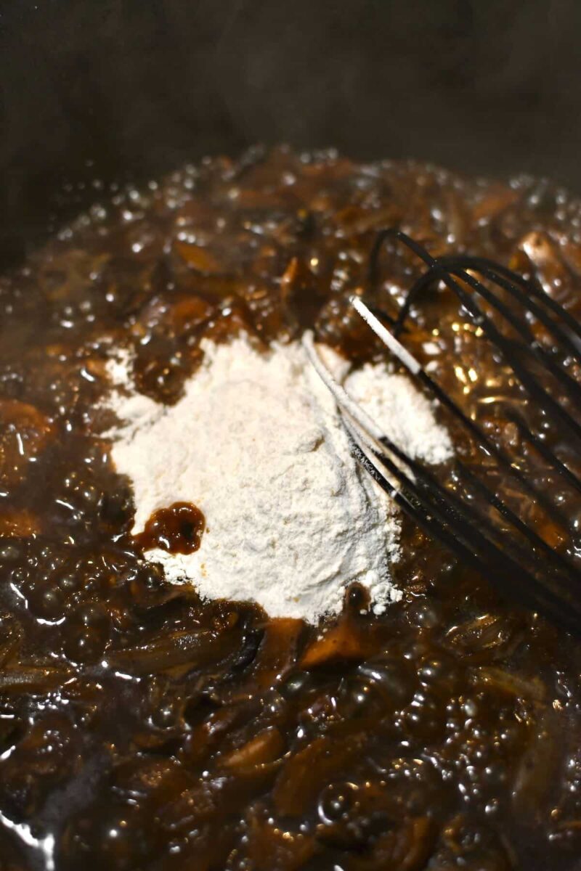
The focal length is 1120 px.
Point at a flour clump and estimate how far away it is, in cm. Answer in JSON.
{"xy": [269, 475], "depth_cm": 25.5}
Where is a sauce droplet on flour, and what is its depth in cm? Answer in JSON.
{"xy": [173, 528], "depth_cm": 26.3}
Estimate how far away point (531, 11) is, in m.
0.323
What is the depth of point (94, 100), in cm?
32.2
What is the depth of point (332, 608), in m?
0.256
